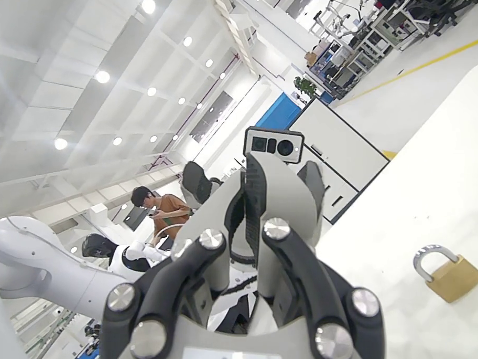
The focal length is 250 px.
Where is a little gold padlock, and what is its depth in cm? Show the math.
Position in the image: (451, 274)
Opposite edges: (430, 288), (458, 255)
Apparent span = sqrt((458 - 430)^2 + (288 - 255)^2) = 43 px
Real span: about 4.2 cm
Depth = focal length * real span / apparent span = 250 * 4.2 / 43 = 24.4 cm
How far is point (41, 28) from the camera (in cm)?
317.5
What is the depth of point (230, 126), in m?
6.642
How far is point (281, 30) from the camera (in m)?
5.187
